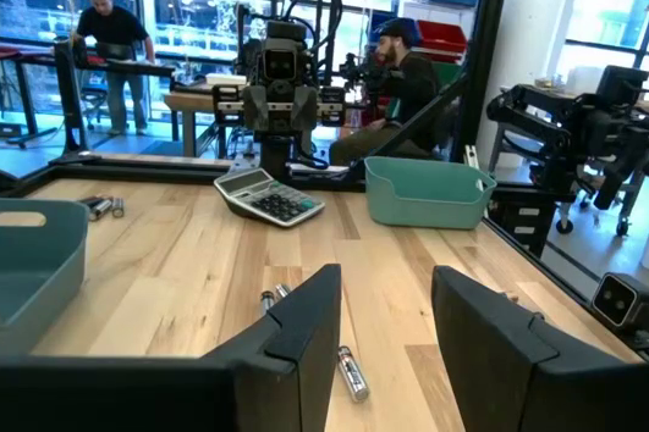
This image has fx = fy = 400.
How far is the battery at (x=346, y=363) from where the picture was taken, in metres? Leave out the unit.
0.319
how far forward along the gripper's pointing direction is the teal plastic bin at (x=21, y=260) relative to the finger tips
Measure in metres. Leave out the unit.
0.245
Is the gripper more to the left than the battery at (x=346, y=363) is?
no
In the photo, does the teal plastic bin at (x=21, y=260) appear to the left of the hand?
yes
As viewed from the wrist camera, by how much is the battery at (x=346, y=363) above or below the gripper's line, in metres? Leave out the unit. Use signs: + is down.
+0.164
